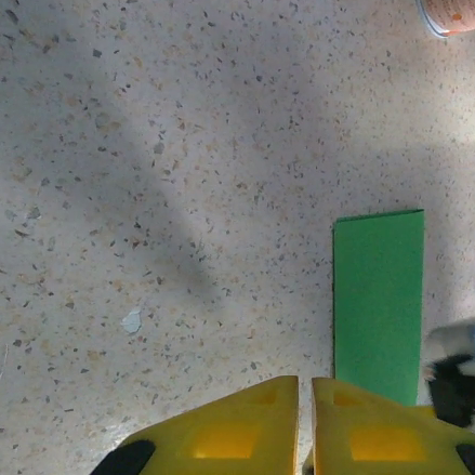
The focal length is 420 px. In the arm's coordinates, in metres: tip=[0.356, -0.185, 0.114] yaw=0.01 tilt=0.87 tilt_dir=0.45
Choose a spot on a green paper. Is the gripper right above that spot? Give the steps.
Green paper: at (377, 248)
Spot straight below the gripper: (113, 306)
Gap right in the image: about 0.174 m
Gap up in the image: about 0.004 m
Image right, in the arm's axes = (cos(yaw), sin(yaw)) = (cos(0.01), sin(0.01)) = (1.000, 0.010)
Image up, in the arm's axes = (-sin(yaw), cos(yaw)) = (-0.010, 1.000)
Move = gap right * image right + gap up * image up = 0.174 * (1.000, 0.010) + 0.004 * (-0.010, 1.000) = (0.174, 0.006) m
Goal = tip + move = (0.356, -0.185) + (0.174, 0.006) = (0.530, -0.179) m
Distance to move = sqrt(0.174^2 + 0.006^2) = 0.174 m
Lined up (within 0.02 m)? 0.174 >= 0.02, so no
